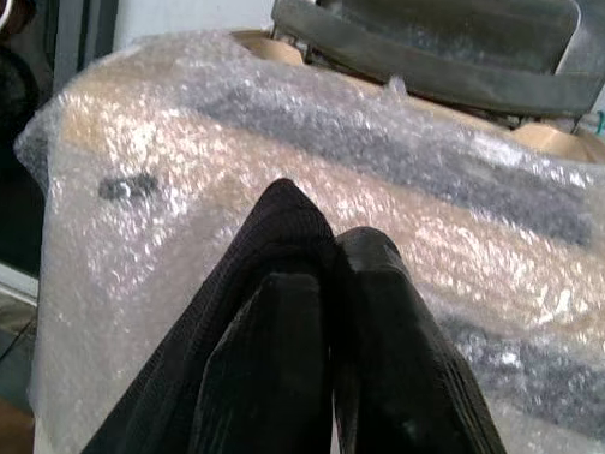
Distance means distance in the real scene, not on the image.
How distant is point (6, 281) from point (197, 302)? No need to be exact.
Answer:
about 1279 mm
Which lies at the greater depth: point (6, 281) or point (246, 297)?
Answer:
point (6, 281)
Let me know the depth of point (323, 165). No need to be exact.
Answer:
about 336 mm
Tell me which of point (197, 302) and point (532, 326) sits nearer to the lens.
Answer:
point (197, 302)
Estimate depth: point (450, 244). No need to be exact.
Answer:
about 322 mm
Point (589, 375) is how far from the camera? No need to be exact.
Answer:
about 326 mm
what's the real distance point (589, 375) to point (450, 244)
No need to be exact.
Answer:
about 124 mm
